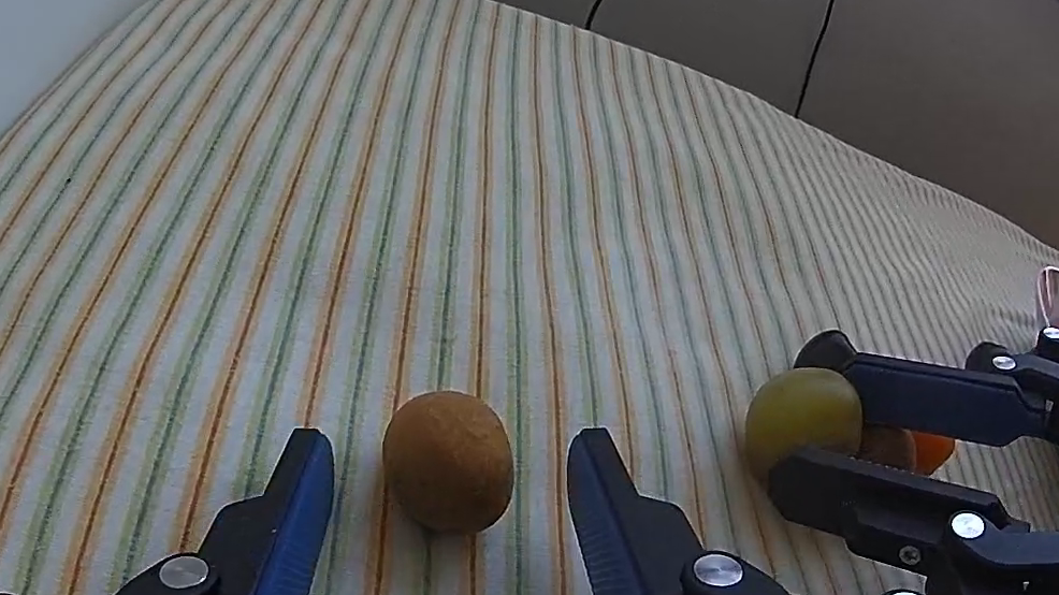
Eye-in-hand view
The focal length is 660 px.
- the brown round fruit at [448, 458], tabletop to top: 0.8 in
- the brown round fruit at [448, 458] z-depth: 4.5 in
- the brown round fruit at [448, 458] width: 0.9 in
